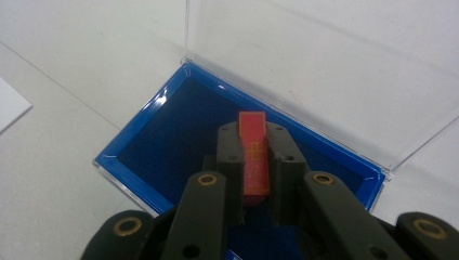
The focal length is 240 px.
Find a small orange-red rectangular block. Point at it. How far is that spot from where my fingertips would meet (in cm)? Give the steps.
Where the fingertips would meet: pixel (247, 143), depth ≈ 11.2 cm
Small orange-red rectangular block: pixel (252, 119), depth ≈ 9.9 cm
Ahead = object depth − fingertip depth = 9.9 − 11.2 = -1.3 cm
Right of the fingertips ≈ 0.1 cm
Down from the fingertips ≈ -1.1 cm
Straight-line distance = √(ahead² + right² + down²) = √((-1.3)² + 0.1² + (-1.1)²) = 1.7 cm
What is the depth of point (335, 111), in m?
0.153
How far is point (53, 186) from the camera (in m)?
0.143
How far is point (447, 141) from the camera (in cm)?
14.1
